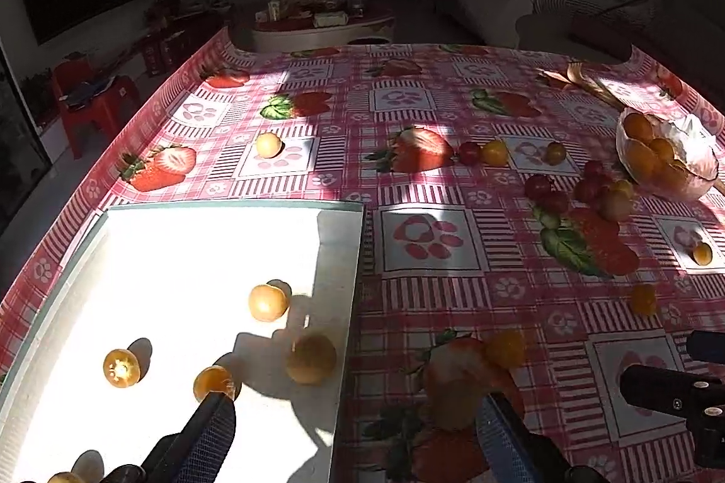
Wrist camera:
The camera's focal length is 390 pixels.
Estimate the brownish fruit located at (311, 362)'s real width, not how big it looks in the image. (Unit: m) About 0.022 m across.
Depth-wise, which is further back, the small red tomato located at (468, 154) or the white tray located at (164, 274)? The small red tomato, it's more distant.
